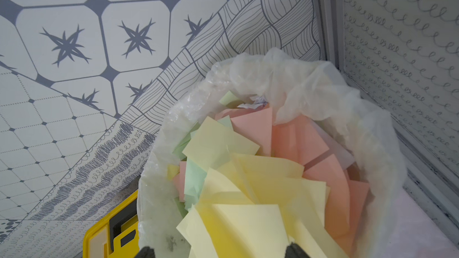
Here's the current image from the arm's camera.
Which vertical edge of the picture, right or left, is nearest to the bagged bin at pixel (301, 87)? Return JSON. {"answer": "right"}
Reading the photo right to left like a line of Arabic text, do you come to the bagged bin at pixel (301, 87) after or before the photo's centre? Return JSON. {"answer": "before"}
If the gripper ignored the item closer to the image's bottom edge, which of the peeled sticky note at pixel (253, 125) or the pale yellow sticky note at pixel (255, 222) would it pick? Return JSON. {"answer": "the peeled sticky note"}
